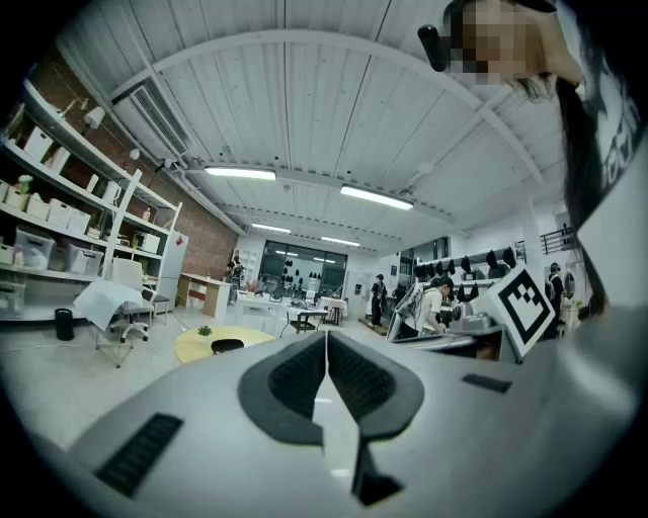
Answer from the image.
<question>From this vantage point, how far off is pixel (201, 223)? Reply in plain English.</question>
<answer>It's about 11.1 feet away.</answer>
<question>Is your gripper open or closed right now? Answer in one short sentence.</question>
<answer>My gripper is closed or very nearly closed, with its two dark fingers close together.</answer>
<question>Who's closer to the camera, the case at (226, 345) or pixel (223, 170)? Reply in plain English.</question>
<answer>Looks like the case at (226, 345).</answer>
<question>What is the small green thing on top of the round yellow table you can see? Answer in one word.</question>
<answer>Plant</answer>
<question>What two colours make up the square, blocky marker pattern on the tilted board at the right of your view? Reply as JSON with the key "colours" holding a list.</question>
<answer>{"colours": ["black", "white"]}</answer>
